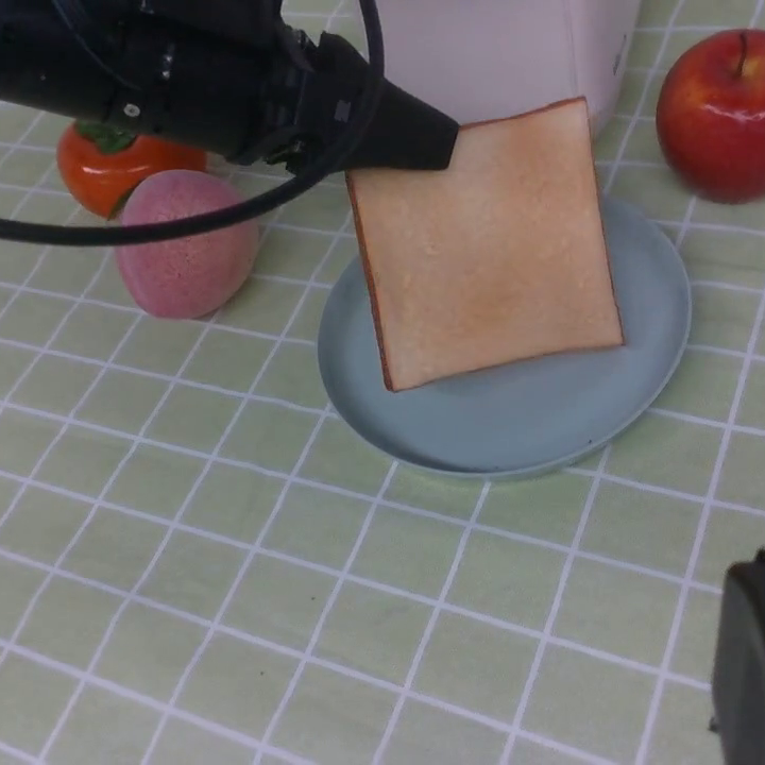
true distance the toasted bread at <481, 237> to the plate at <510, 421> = 3.5 inches.
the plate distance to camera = 18.0 inches.
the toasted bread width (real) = 4.3 inches.
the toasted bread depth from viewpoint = 17.0 inches.
